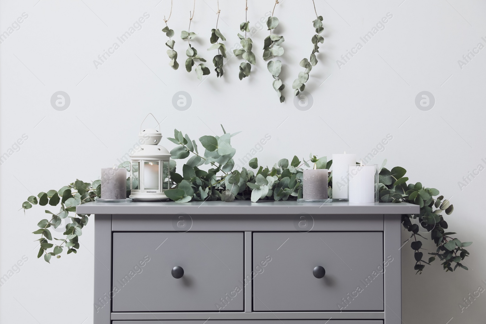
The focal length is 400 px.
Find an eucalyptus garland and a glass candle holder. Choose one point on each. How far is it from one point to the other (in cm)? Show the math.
Eucalyptus garland: pixel (250, 190), depth ≈ 134.8 cm
Glass candle holder: pixel (362, 183), depth ≈ 117.1 cm
Gap in the image plane ≈ 32.8 cm
Depth gap = 134.8 - 117.1 = 17.7 cm
Distance = √(gap in the image plane² + depth gap²) = √(32.8² + 17.7²) = 37.3 cm
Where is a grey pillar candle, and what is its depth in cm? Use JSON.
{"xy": [315, 184], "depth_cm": 120.0}
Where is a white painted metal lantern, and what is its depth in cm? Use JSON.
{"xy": [150, 168], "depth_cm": 123.6}
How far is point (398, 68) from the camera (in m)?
1.575
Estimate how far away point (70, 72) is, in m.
1.569
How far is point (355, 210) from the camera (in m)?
1.075
